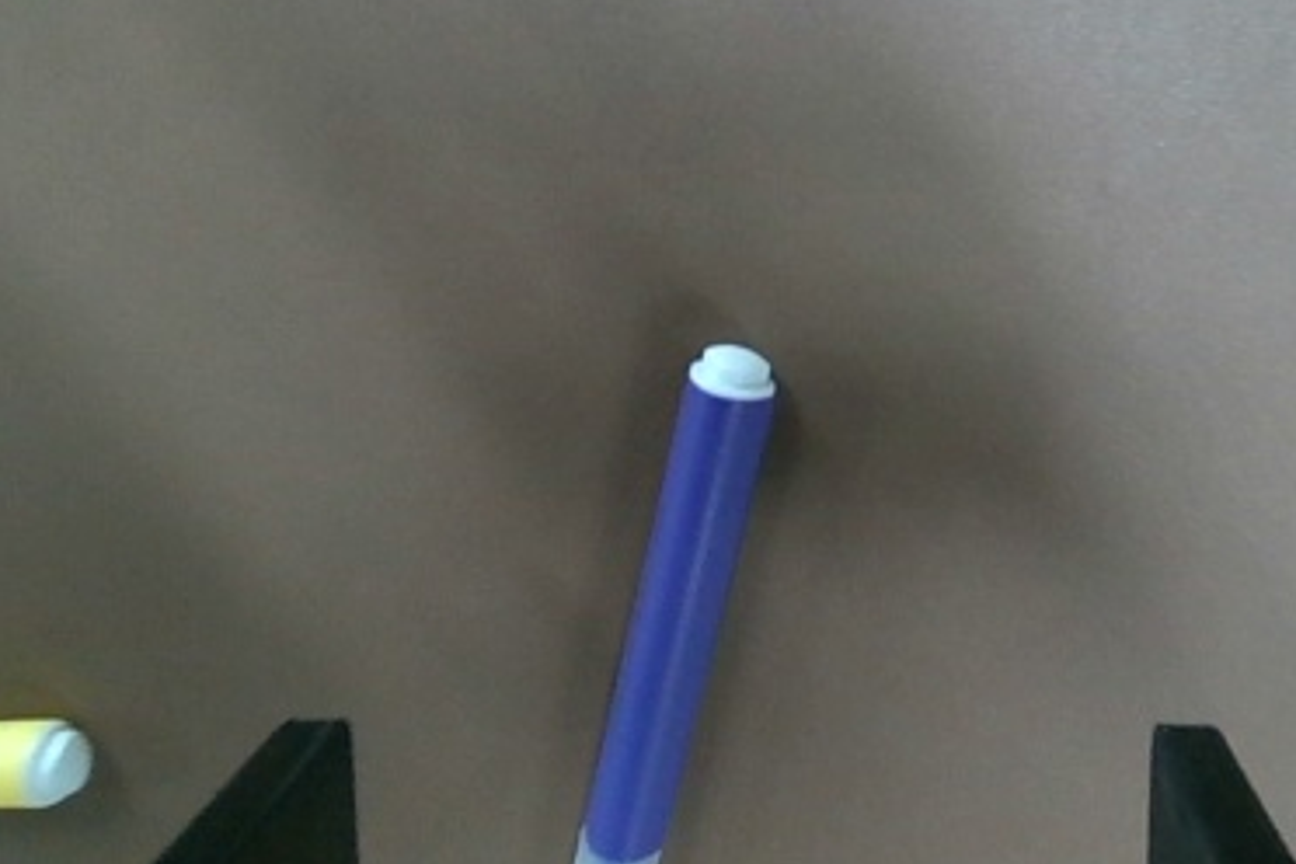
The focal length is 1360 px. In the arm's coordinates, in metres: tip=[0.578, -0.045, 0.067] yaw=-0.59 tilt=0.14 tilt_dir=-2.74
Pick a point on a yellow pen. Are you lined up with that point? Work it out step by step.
Yellow pen: pixel (19, 761)
Spot straight below the gripper: (814, 510)
Offset right in the picture ≈ -0.149 m
Offset up in the picture ≈ -0.048 m
Picture right, in the arm's axes = (cos(yaw), sin(yaw)) = (cos(-0.59), sin(-0.59)) = (0.831, -0.556)
Picture up, in the arm's axes = (-sin(yaw), cos(yaw)) = (0.556, 0.831)
Move = offset right × picture right + offset up × picture up = -0.149 × (0.831, -0.556) + (-0.048) × (0.556, 0.831) = (-0.151, 0.043) m
Goal = tip + move = (0.578, -0.045) + (-0.151, 0.043) = (0.427, -0.002) m
Length of the move = √((-0.151)² + 0.043²) = 0.157 m
Lined up (within 0.02 m)? 0.157 ≥ 0.02, so no
